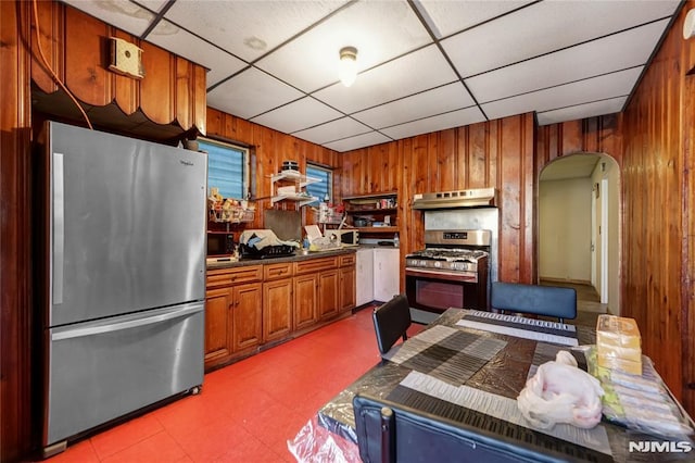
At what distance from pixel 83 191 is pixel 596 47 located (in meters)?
3.51

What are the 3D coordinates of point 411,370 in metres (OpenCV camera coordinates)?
(0.21, 0.47, 0.98)

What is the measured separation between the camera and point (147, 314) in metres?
1.87

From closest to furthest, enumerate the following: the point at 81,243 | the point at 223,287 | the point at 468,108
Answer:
the point at 81,243 < the point at 223,287 < the point at 468,108

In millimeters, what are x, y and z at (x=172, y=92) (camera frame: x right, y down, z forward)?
(-1314, -1038, 2174)

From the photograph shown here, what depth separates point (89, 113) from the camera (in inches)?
82.0

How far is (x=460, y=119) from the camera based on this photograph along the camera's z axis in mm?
3498

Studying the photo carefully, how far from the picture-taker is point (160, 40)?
203cm

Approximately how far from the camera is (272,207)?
150 inches

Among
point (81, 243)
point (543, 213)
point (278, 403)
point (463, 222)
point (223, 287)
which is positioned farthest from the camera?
point (543, 213)

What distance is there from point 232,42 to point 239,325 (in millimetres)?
2276

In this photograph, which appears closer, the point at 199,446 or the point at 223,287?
the point at 199,446

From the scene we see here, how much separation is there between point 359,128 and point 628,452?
148 inches

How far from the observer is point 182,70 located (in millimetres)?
2238

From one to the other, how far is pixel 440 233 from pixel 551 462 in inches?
143

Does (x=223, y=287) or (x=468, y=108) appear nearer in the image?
(x=223, y=287)

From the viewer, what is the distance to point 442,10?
5.76ft

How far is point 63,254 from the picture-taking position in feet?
5.16

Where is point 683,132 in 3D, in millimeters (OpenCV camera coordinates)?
(1981, -586, 1710)

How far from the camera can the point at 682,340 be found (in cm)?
170

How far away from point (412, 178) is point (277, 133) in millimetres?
1988

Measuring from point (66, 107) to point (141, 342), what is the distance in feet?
5.53

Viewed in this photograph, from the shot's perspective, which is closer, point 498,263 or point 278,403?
point 278,403
